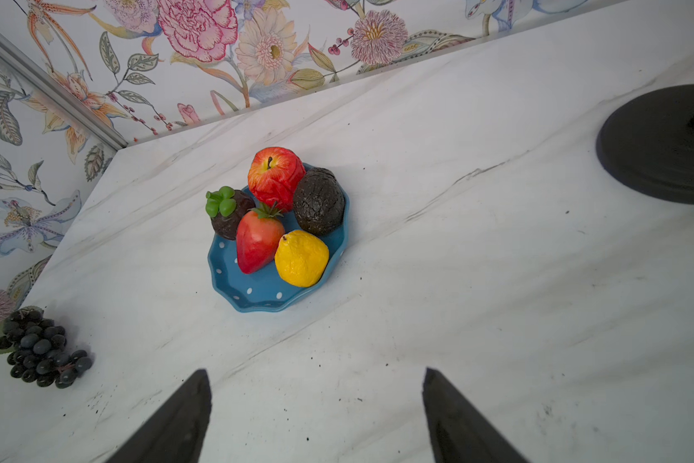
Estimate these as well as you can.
Q: If the gripper slid straight sideways into the red apple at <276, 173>, which side of the red apple, as the camera sees it, would take the hit, left or right?
A: Right
Q: If the gripper moved right, as seen from its wrist camera, would that carry it toward the red apple?
A: No
Q: Which side edge of the frame is the green-topped dark fruit at <229, 204> farthest from: left or right?
A: Right
